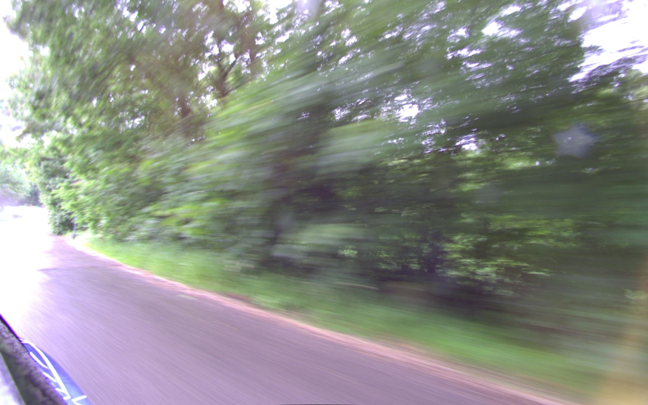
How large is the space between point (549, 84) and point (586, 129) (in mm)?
1742

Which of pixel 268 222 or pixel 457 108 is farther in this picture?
pixel 268 222

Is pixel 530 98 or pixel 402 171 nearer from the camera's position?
pixel 530 98

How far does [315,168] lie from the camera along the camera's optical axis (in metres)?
4.56

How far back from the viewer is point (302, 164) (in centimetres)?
453

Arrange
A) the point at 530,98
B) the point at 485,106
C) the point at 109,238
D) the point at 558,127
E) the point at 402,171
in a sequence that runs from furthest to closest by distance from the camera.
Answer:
the point at 109,238
the point at 402,171
the point at 558,127
the point at 485,106
the point at 530,98

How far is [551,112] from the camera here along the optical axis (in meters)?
3.61

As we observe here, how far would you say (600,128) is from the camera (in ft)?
12.0

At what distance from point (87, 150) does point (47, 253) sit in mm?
4950

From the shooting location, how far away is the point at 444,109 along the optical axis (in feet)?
10.1

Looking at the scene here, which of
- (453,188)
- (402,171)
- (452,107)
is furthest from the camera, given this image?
(453,188)

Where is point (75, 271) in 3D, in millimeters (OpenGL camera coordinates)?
(-6441, -1803, -8902)

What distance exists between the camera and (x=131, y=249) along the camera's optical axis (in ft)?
37.3

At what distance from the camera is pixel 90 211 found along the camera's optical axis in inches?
468

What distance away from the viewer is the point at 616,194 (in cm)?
279

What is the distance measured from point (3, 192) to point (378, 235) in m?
59.1

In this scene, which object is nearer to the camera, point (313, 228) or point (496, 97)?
point (496, 97)

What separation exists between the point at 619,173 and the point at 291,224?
8937 millimetres

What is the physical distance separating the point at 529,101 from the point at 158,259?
9.34m

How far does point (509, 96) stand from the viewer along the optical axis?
103 inches

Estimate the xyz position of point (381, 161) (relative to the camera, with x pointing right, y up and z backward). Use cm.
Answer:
(59, 37, -318)

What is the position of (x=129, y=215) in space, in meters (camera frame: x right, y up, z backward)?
(-8.39, -0.59, -14.93)

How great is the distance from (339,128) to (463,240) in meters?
2.25
